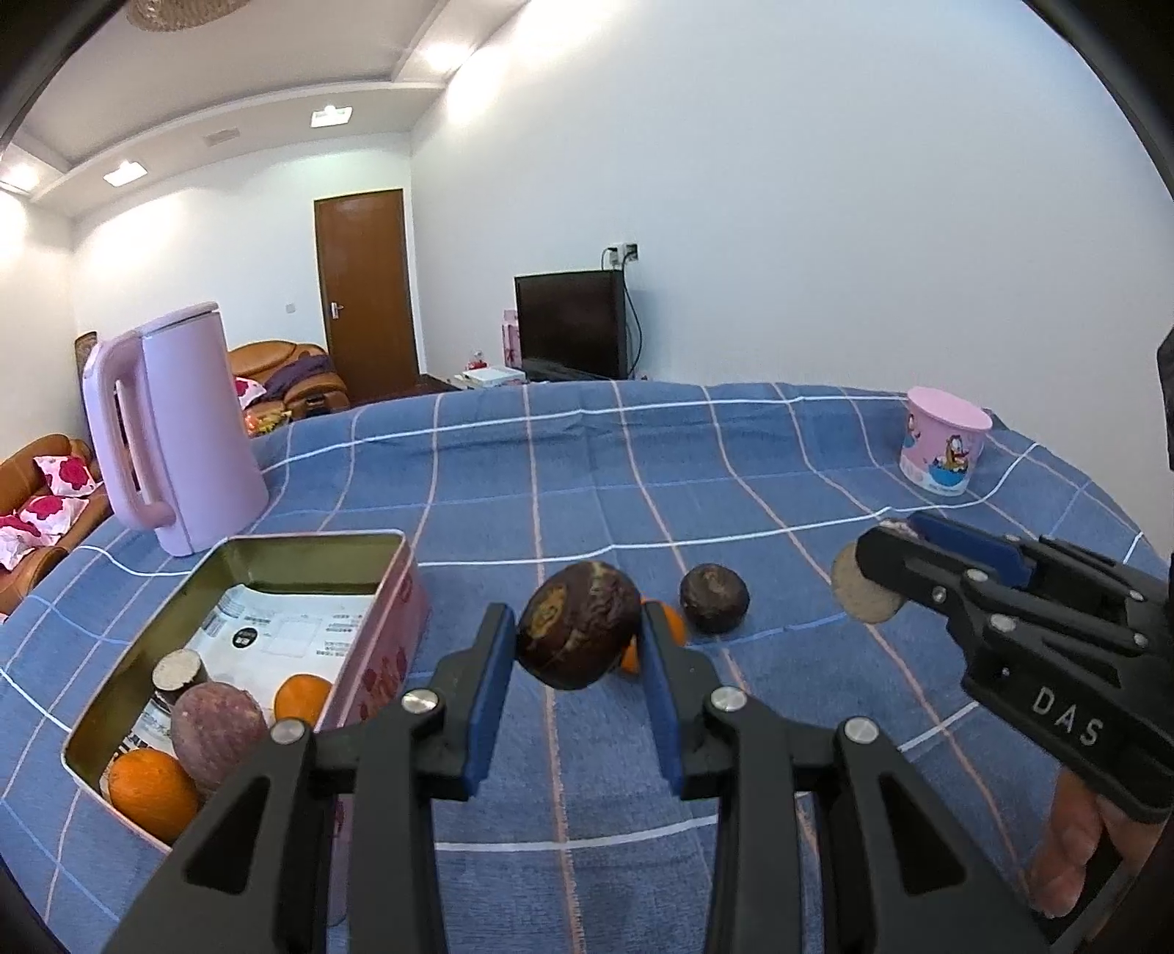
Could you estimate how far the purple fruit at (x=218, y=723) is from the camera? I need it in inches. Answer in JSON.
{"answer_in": 4.7}

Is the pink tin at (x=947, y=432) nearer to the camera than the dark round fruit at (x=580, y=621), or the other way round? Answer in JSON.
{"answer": "dark round fruit"}

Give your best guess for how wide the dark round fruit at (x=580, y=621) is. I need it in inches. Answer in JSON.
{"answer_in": 1.1}

